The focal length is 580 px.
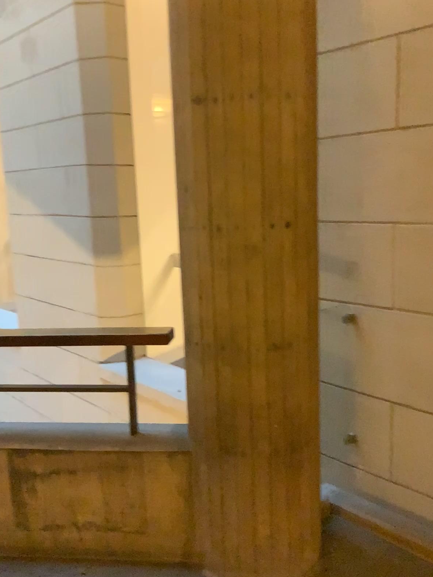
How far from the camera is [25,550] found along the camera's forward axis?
2.47 meters

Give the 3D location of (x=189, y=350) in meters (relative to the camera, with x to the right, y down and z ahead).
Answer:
(-0.10, 0.23, 2.14)

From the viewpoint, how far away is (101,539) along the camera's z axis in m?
2.42

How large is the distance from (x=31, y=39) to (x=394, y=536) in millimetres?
4584

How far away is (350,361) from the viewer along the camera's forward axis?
2.81 m

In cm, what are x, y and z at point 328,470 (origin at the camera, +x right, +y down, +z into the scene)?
(57, 93, 295)

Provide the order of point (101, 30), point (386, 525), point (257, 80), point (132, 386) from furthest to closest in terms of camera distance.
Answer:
1. point (101, 30)
2. point (132, 386)
3. point (386, 525)
4. point (257, 80)

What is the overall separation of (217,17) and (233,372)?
3.92ft

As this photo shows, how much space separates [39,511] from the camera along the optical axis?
7.99ft

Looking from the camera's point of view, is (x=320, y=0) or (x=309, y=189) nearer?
(x=309, y=189)

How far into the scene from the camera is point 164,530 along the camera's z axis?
7.81ft

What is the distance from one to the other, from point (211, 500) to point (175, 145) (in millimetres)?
1329

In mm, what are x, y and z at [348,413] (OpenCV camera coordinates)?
(651, 619, 2875)

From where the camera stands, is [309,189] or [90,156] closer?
[309,189]

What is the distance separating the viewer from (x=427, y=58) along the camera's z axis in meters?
2.28

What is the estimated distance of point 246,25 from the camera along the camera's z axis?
6.06ft

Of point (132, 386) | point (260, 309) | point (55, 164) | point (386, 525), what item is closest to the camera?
point (260, 309)

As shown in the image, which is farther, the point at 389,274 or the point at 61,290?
the point at 61,290

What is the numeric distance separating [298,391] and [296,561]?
655mm

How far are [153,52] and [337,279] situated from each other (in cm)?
272

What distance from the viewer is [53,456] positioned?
2.38 metres

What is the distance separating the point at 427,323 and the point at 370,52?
1187mm

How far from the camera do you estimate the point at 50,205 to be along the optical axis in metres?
4.97
